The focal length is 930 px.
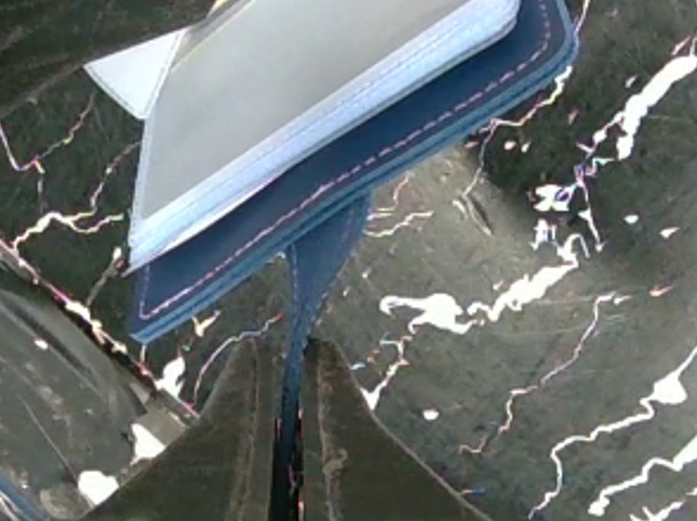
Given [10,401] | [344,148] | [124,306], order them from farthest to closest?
[10,401], [124,306], [344,148]

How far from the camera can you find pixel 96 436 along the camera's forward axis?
0.295 metres

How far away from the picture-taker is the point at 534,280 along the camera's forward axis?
0.736ft

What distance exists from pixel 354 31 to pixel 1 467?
221mm

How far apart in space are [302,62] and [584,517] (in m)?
0.141

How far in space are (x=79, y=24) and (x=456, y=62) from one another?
0.203ft

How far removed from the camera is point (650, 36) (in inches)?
7.73

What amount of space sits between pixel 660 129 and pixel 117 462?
19.2cm

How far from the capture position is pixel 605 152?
20.8 centimetres

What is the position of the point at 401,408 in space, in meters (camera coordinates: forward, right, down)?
(0.249, 0.014, 0.039)

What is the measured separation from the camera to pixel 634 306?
8.60 inches

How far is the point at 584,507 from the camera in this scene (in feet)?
0.793

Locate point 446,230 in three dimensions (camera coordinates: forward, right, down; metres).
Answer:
(0.227, 0.024, -0.007)

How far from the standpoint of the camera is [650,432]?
228mm

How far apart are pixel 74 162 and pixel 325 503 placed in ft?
0.638

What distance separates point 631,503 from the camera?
0.237 meters

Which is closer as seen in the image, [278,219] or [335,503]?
[335,503]

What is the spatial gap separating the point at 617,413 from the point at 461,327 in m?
0.043

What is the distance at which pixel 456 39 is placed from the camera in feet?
0.481

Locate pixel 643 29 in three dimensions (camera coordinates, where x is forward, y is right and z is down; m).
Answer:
(0.197, 0.062, -0.049)

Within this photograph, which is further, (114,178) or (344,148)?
(114,178)

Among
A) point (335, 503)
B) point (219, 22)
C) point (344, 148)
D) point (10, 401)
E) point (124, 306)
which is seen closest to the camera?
point (335, 503)

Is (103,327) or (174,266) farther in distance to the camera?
(103,327)
